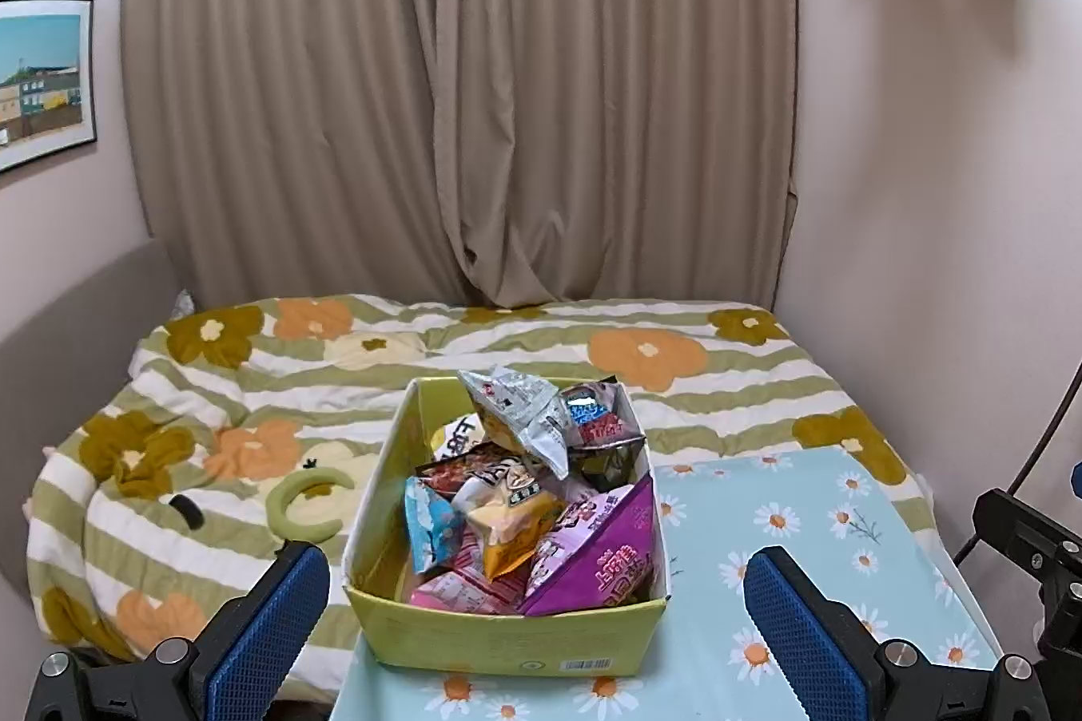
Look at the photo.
1. I'm about to grab the purple bag. How wide is it?
Edge to edge, the purple bag spans 0.092 m.
2. Camera distance of the box?
The box sits 0.366 m from the camera.
3. Report the point-to-point distance between the box at (603, 642) and the purple bag at (594, 555).
distance from the box at (603, 642) to the purple bag at (594, 555) is roughly 0.081 m
